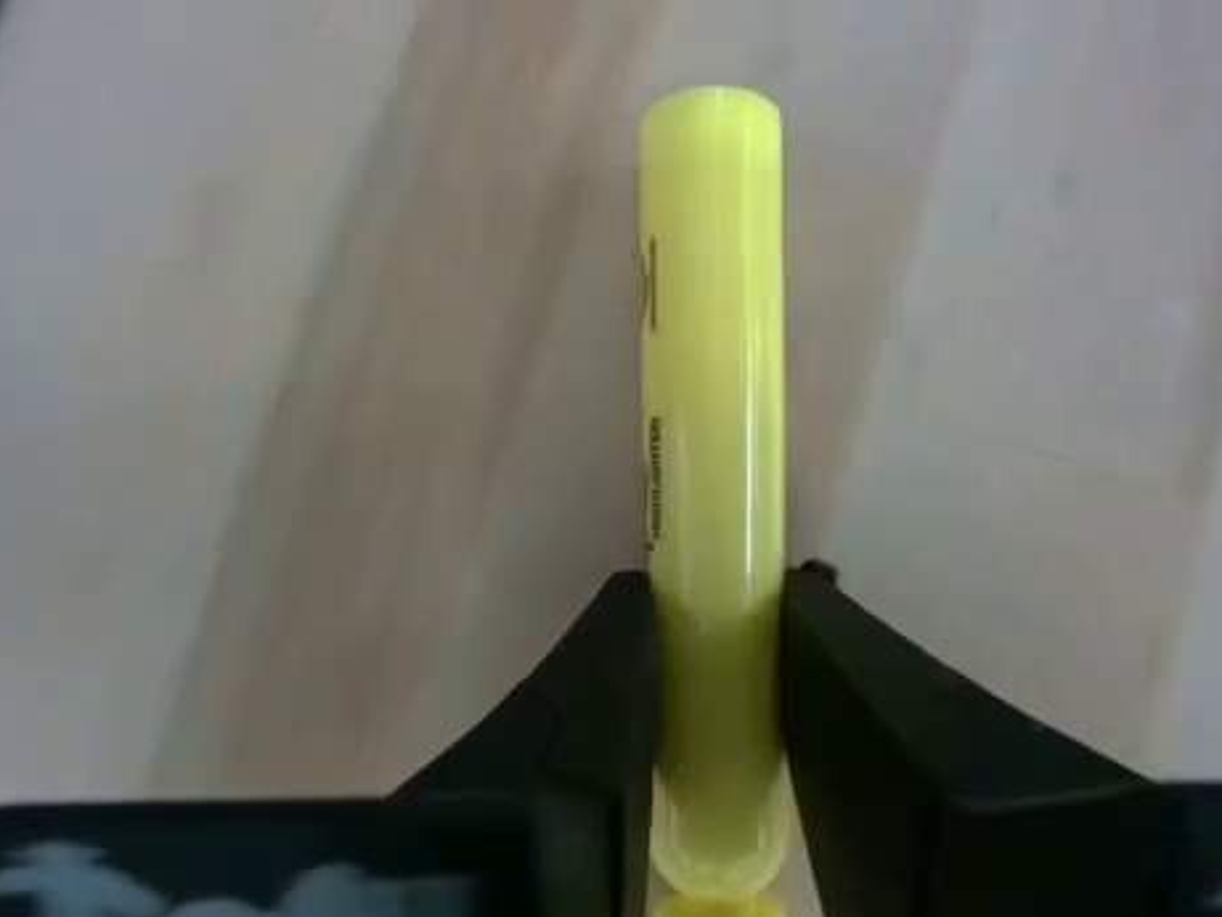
true length of the yellow highlighter @ (709, 128) ... 0.09 metres
depth at the yellow highlighter @ (709, 128) ... 0.10 metres
